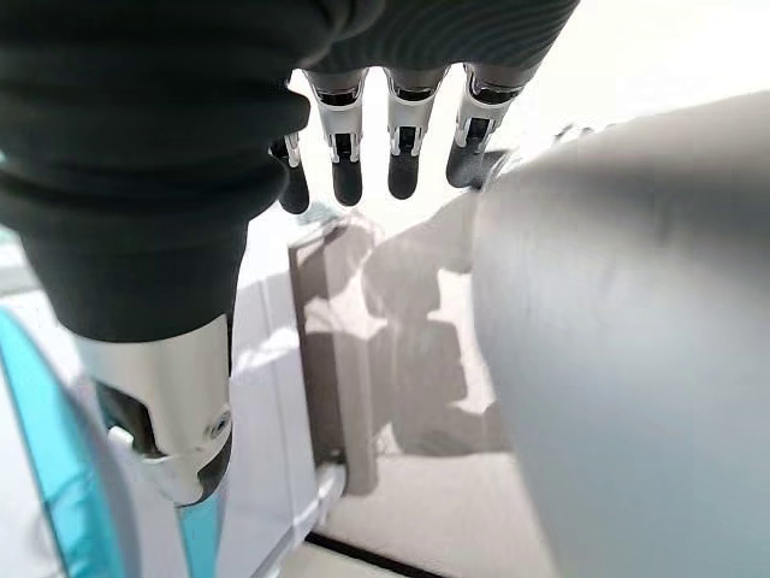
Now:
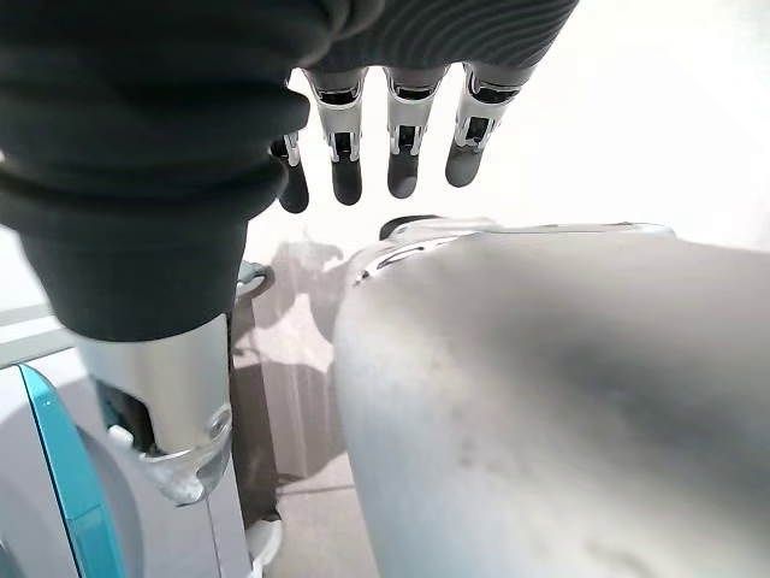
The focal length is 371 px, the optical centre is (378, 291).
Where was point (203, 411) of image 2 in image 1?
on the gripper
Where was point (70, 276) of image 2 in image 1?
on the gripper
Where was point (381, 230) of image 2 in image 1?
hidden
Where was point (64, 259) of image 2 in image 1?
on the gripper
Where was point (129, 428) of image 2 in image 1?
on the gripper
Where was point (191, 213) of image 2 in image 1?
on the gripper
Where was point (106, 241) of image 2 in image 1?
on the gripper
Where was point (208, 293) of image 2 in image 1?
on the gripper
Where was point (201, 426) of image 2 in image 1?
on the gripper
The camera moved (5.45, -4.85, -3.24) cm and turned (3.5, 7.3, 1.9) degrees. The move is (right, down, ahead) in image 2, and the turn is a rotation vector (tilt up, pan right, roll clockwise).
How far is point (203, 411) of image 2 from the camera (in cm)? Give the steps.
Match in image 1: it moves with the camera, so can't triangulate
Depth ≈ 6.7 cm
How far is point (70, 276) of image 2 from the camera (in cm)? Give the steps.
Match in image 1: it moves with the camera, so can't triangulate
Depth ≈ 4.9 cm
